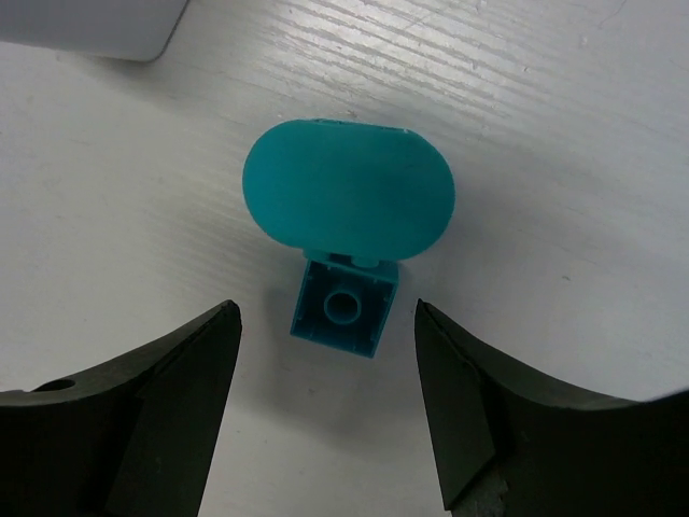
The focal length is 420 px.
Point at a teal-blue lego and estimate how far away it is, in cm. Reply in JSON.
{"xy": [357, 194], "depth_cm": 12.3}
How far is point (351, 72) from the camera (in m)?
0.142
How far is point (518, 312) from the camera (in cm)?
16.5
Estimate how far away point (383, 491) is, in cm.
20.3
